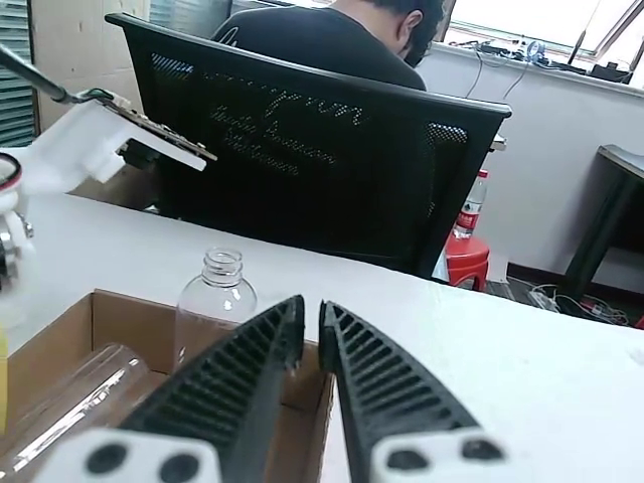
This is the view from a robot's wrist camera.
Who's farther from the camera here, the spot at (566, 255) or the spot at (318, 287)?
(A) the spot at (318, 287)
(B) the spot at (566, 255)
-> B
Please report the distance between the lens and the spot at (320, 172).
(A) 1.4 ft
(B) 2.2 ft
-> B
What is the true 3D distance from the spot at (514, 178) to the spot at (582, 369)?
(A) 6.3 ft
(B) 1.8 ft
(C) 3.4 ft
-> A
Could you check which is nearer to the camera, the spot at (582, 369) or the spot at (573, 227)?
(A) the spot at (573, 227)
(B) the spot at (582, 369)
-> B
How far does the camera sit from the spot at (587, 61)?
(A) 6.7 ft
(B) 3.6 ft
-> A
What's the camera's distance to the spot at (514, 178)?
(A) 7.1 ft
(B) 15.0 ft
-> A
